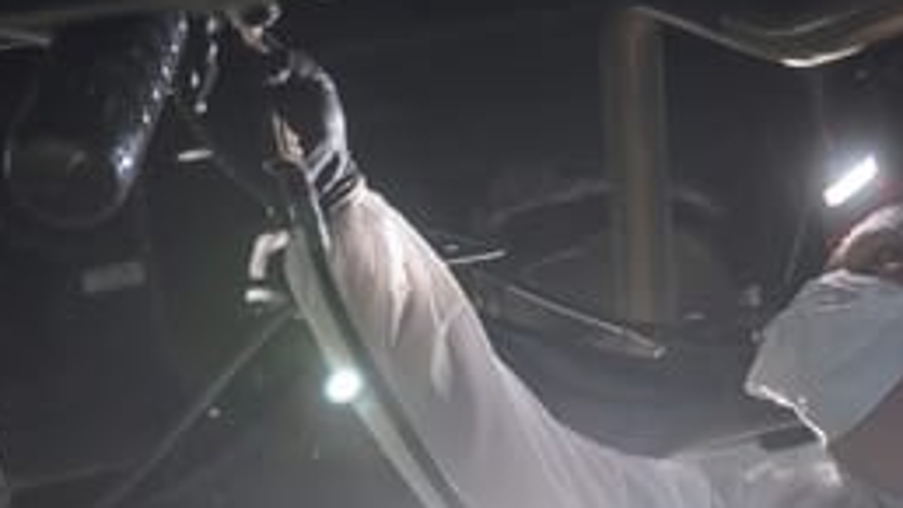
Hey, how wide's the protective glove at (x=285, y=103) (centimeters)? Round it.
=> Best guess: 11 centimeters.
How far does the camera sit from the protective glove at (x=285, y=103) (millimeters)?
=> That's 2210 millimeters.
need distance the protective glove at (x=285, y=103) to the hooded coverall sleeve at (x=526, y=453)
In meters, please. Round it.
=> I'd say 0.36 meters.
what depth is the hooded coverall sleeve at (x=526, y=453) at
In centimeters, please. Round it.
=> The hooded coverall sleeve at (x=526, y=453) sits about 227 centimeters away.
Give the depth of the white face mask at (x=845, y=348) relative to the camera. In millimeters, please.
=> Roughly 2277 millimeters.
